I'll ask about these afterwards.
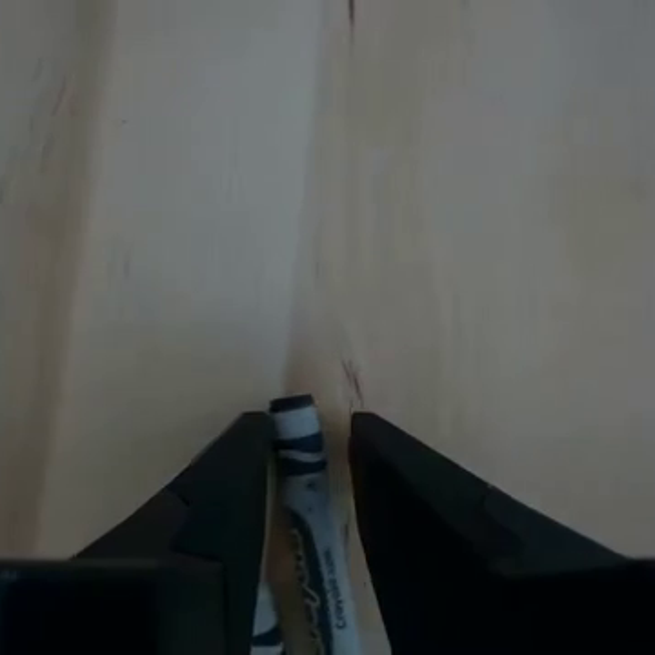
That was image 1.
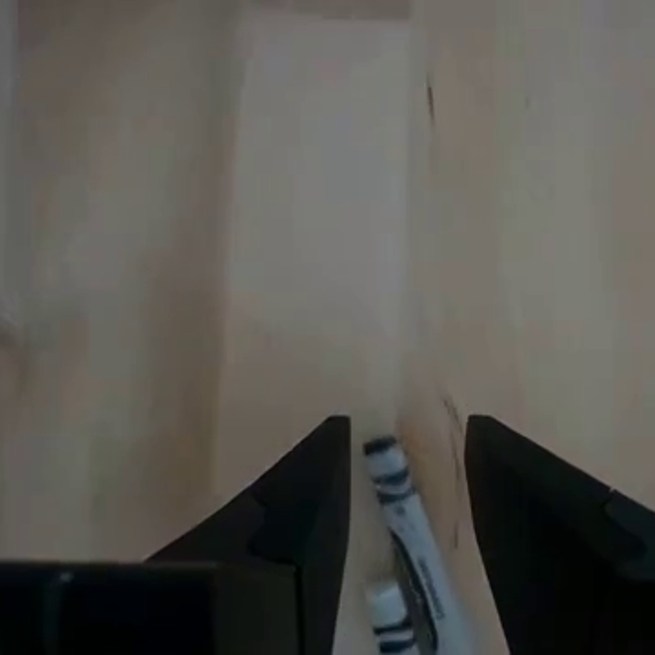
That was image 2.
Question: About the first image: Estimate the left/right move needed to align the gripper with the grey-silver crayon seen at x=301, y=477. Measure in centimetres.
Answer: left: 0.3 cm

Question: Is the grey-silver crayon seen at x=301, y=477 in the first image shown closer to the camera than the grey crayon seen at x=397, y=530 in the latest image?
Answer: yes

